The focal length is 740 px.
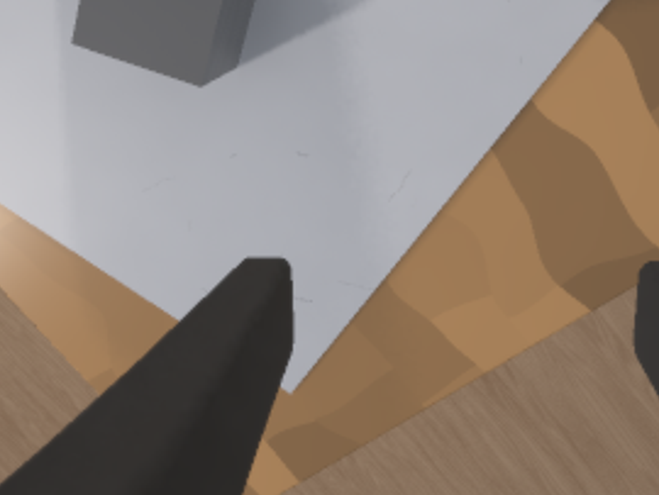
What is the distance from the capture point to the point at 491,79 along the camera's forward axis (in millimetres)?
317

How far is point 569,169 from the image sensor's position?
33.0cm

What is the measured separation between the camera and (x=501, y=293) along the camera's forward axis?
358 millimetres

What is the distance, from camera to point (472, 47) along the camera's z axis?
0.31m

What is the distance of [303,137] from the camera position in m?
0.34

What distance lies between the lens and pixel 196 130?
1.143ft

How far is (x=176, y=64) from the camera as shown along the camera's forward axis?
0.936 feet

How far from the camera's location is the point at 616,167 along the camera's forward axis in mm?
326
